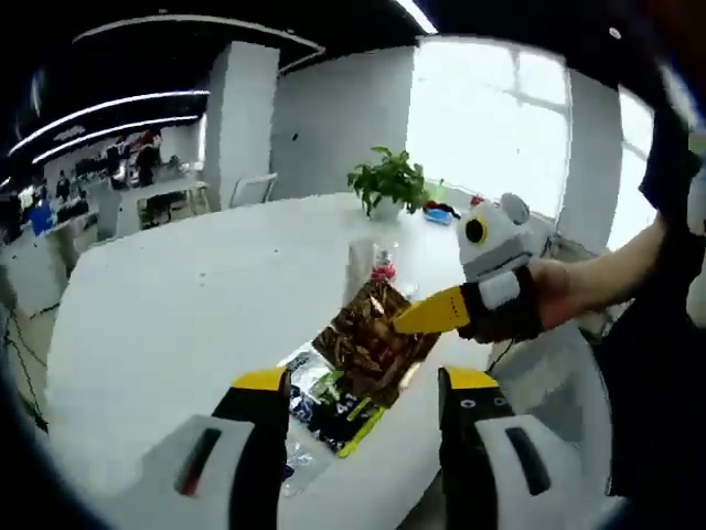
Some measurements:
[request] Pick the farther one: point [500, 186] or point [316, 116].
[reply] point [316, 116]
[request] Pick the farther one: point [292, 269] or point [533, 125].
[reply] point [533, 125]
[request] Pick the farther one: point [488, 320] or point [504, 190].
[reply] point [504, 190]
[request] how far apart point [485, 366] and point [504, 190]
[reply] roughly 7.3 feet
[request] I need to know: is point [485, 366] over 0.72 feet from the camera?
[reply] yes
